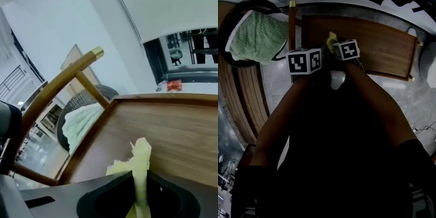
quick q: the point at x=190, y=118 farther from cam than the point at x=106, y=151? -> No.
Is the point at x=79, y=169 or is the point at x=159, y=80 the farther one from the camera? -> point at x=159, y=80
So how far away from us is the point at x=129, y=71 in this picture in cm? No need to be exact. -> 55
